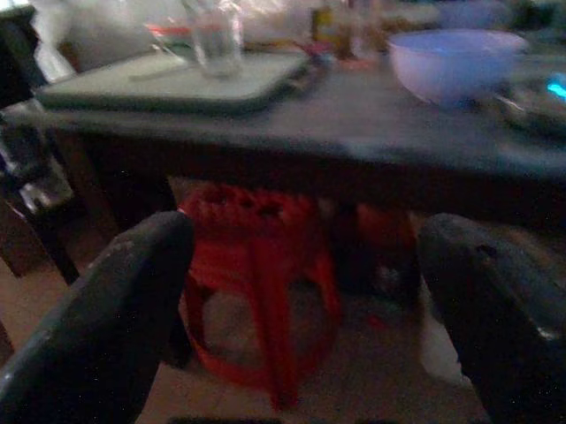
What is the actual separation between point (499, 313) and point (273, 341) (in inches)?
25.26

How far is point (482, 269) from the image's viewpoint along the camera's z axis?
0.07 metres

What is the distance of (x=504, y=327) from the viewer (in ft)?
0.22

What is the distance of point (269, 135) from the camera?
14.20 inches

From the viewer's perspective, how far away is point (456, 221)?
3.68 inches

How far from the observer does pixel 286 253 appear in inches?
25.26

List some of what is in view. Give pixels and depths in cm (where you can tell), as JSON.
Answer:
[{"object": "glass", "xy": [218, 40]}, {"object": "red stool", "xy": [266, 266], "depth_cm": 60.4}, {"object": "green-rimmed tray", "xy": [169, 88]}]

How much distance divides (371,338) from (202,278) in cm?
52.7

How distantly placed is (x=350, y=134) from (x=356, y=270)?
2.125ft

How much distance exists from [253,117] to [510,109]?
0.26 meters

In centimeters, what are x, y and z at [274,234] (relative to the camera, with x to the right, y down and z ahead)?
(-2.3, 3.6, 61.4)

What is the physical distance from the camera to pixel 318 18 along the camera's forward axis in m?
0.58

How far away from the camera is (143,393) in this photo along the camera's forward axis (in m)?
0.07

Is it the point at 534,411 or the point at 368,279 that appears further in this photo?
the point at 368,279

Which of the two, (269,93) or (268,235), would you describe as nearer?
(269,93)

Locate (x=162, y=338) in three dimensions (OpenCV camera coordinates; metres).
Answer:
(-0.027, 0.027, 0.078)

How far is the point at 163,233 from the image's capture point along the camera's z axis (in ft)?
0.27

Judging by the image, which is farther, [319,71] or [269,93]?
[319,71]
